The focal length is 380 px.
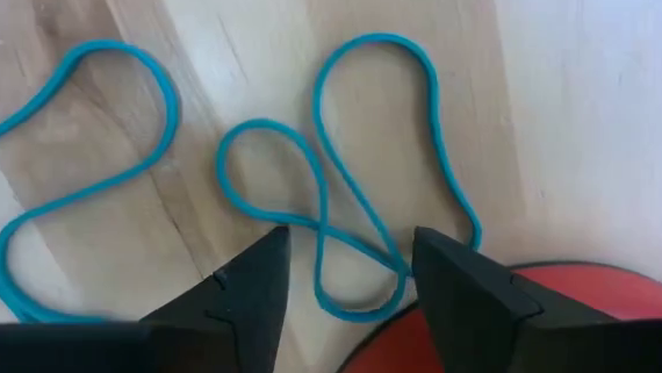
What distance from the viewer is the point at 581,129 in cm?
9.5

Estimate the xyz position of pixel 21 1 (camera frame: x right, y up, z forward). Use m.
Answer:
(-0.064, 0.038, 0.075)

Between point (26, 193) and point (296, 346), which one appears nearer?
point (26, 193)

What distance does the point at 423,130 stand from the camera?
0.092 meters

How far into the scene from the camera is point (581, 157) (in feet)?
0.323

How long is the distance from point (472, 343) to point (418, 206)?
35 millimetres

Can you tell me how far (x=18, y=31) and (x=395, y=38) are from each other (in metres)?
0.081

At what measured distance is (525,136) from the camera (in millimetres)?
94

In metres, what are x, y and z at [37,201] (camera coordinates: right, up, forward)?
(-0.072, -0.004, 0.090)

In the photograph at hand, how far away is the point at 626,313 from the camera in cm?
10.7

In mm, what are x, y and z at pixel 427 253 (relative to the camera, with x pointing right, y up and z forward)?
(24, -17, 94)

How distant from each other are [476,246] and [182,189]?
3.09 inches

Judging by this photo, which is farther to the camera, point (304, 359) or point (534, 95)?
point (304, 359)

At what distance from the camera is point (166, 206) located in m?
0.093

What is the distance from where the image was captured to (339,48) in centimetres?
8.4

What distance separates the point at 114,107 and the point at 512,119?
9.4 centimetres

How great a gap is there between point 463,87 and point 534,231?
0.153 feet

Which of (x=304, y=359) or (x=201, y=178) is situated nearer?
(x=201, y=178)

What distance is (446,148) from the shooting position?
3.68 inches

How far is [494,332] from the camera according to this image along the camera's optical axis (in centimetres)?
6.7

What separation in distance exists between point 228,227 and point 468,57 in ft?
0.232
